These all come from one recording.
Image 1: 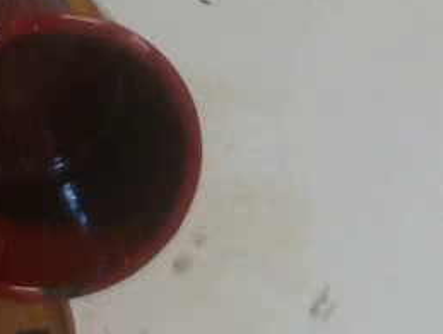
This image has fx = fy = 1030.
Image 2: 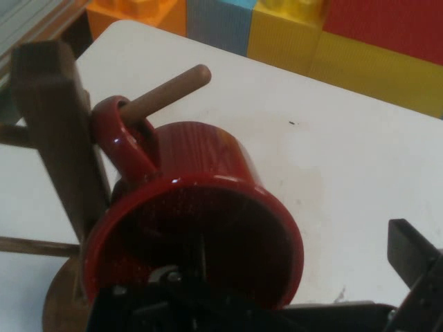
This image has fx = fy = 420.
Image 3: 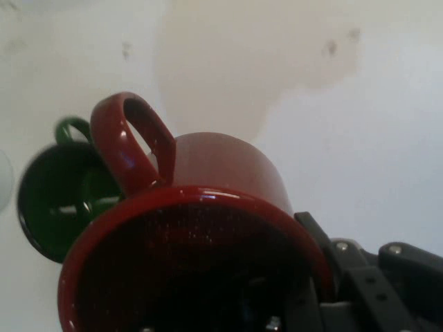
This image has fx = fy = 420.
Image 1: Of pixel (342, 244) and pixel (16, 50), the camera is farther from pixel (342, 244).
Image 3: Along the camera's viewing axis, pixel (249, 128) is 36 centimetres out.
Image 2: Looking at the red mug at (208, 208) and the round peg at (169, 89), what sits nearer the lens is the round peg.
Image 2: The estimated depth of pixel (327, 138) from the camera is 56 centimetres.
